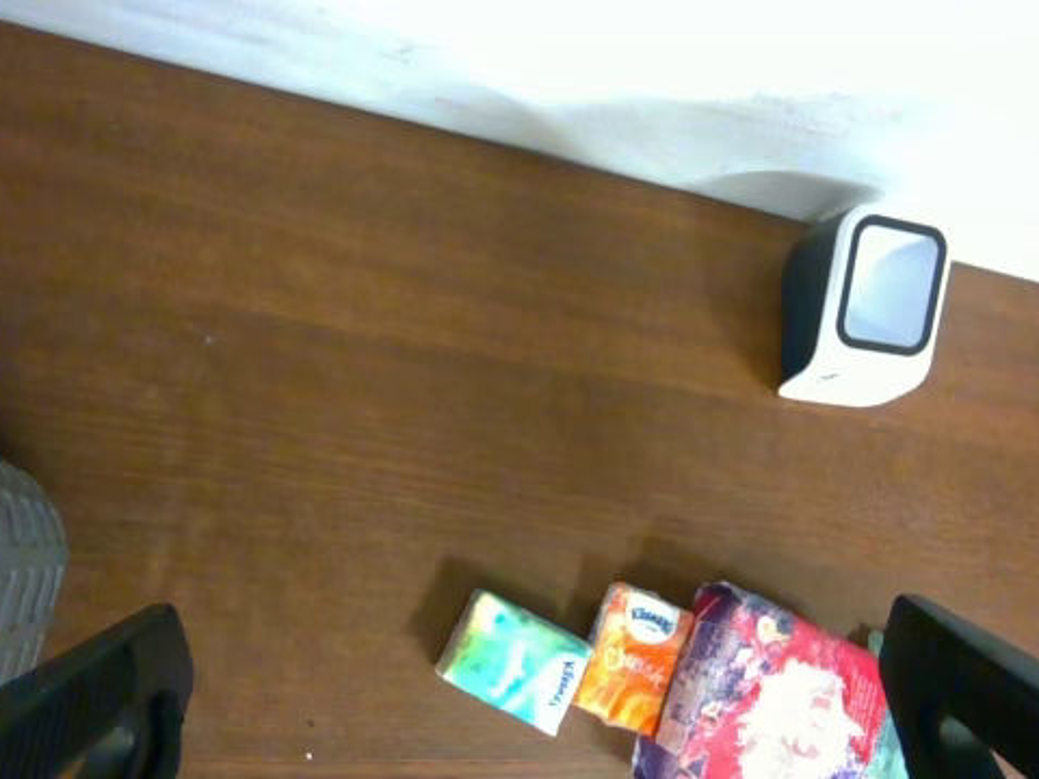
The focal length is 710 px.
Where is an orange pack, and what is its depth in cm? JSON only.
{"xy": [641, 628], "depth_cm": 42.1}
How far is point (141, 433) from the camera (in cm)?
39.3
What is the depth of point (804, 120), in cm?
43.1
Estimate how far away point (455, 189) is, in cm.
47.3
